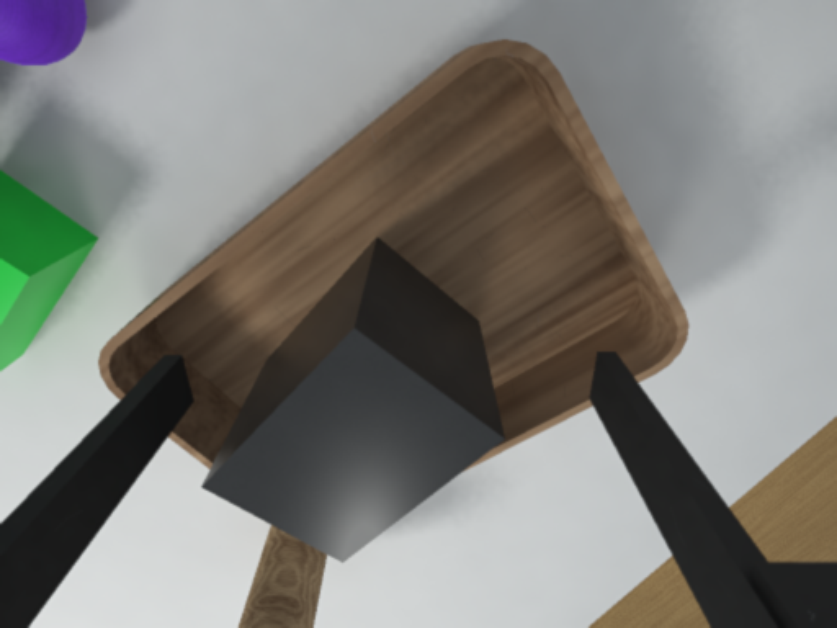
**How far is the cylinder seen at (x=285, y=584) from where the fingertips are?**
Around 144 mm, I'd say.

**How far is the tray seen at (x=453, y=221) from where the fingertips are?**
Around 66 mm, I'd say.

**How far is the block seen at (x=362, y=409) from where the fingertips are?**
Around 12 mm, I'd say.

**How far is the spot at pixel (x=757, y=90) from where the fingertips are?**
Around 146 mm, I'd say.

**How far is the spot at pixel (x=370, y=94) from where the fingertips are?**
Around 90 mm, I'd say.

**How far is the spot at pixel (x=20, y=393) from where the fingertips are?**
Around 186 mm, I'd say.

